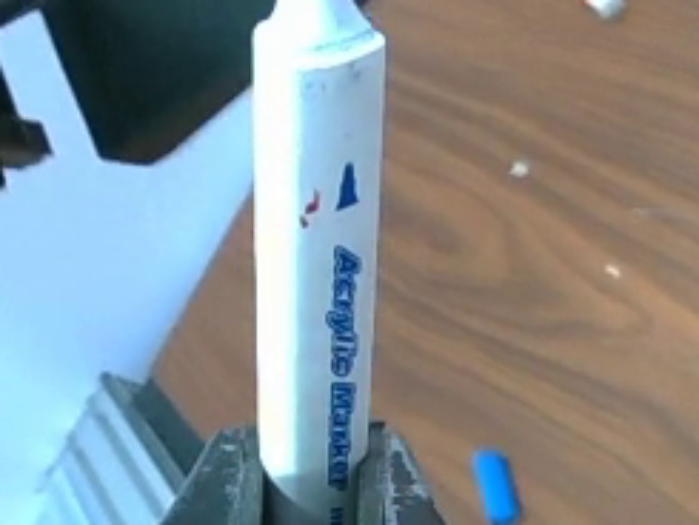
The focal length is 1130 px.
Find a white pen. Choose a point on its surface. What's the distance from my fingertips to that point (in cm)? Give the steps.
Where the fingertips would meet: at (314, 455), depth ≈ 14.9 cm
White pen: at (318, 52), depth ≈ 10.1 cm
Forward = object depth - fingertip depth = 10.1 - 14.9 = -4.8 cm
Right of the fingertips ≈ 0.1 cm
Down from the fingertips ≈ -4.2 cm
Total distance = sqrt(forward^2 + right^2 + down^2) = sqrt((-4.8)^2 + 0.1^2 + (-4.2)^2) = 6.4 cm
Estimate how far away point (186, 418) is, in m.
0.68
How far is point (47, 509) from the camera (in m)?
0.77
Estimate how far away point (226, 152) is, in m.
0.74
